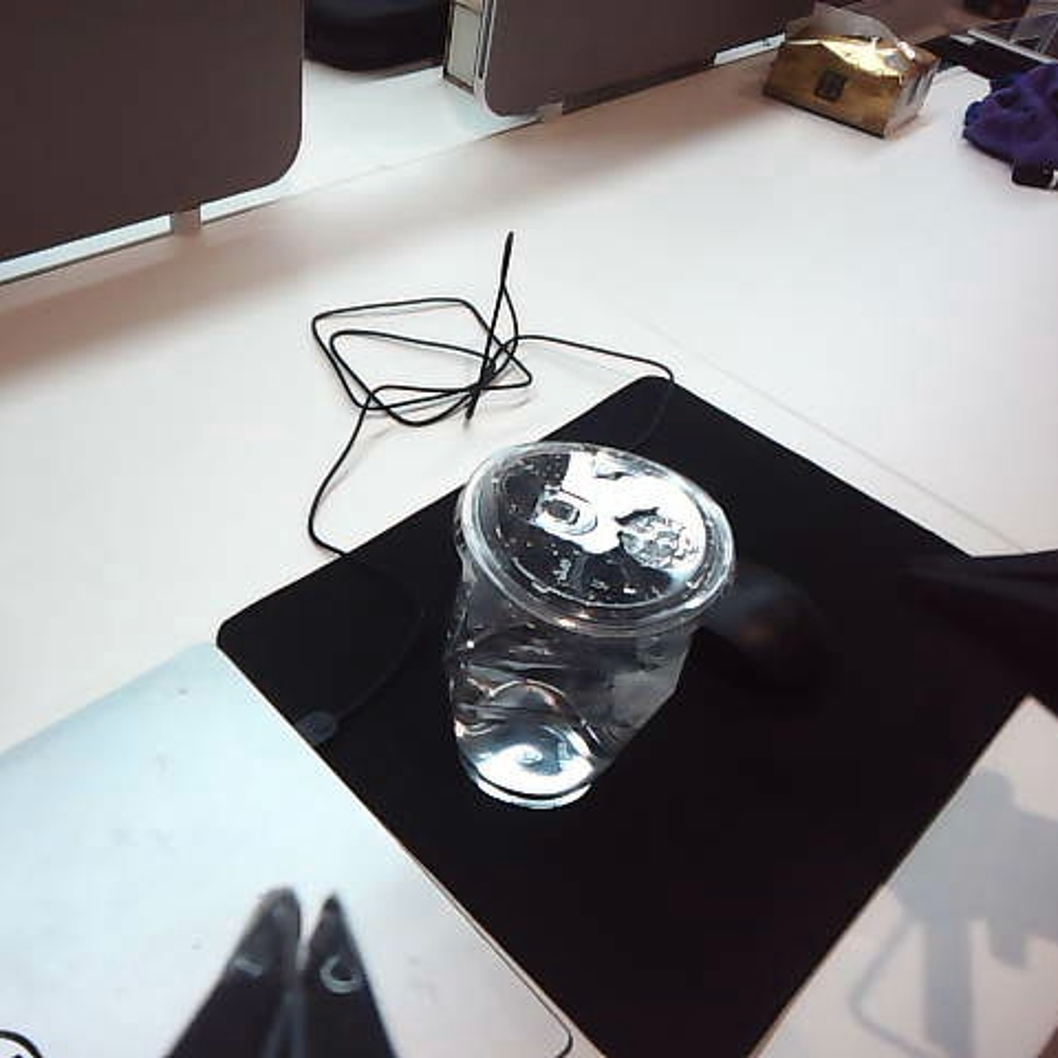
Prompt: Turn this photo 90° to the right: does the coffee cup end up below or above the laptop?
Response: Below.

Prompt: To tow the laptop closer to the centre of the photo, which side of it should the rope be tied to, right or left?
Response: Right.

